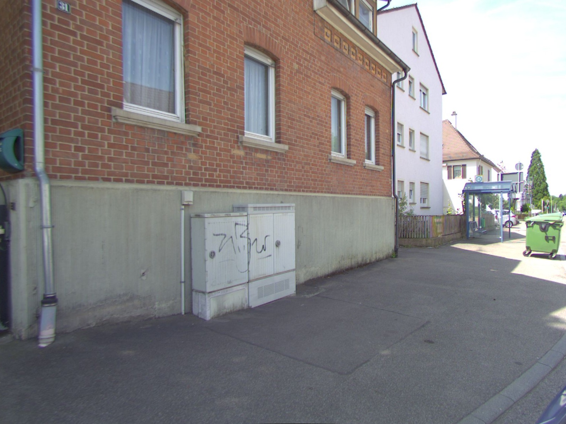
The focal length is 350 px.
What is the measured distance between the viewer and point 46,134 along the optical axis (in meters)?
3.54

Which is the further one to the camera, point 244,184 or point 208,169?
point 244,184

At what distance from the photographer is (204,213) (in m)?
4.58

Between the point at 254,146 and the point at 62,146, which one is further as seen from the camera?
the point at 254,146

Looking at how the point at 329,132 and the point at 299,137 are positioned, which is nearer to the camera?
the point at 299,137

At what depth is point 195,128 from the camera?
476cm

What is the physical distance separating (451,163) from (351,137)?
33.1 metres

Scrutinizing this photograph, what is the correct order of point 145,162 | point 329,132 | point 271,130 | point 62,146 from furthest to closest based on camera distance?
point 329,132 → point 271,130 → point 145,162 → point 62,146

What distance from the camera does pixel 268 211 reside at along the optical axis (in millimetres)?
5424

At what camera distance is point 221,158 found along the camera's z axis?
5.25 meters

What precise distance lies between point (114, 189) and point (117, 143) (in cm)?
53

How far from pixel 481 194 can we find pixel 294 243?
16.7m

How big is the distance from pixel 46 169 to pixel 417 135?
58.4 feet

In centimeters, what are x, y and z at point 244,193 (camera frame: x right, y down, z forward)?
(-60, -28, 551)

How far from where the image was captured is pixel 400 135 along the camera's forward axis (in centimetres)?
1668

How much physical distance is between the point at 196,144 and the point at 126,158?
102cm

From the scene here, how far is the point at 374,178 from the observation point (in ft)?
30.6

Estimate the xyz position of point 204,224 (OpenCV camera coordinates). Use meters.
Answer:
(-1.00, 0.15, 4.56)

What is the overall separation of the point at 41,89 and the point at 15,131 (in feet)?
1.44

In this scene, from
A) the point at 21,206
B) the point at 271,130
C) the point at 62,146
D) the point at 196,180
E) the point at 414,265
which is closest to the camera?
the point at 21,206

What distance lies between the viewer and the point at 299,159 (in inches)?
267

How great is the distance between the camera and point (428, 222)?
1350cm

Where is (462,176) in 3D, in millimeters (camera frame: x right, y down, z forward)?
(19037, -3666, 36425)
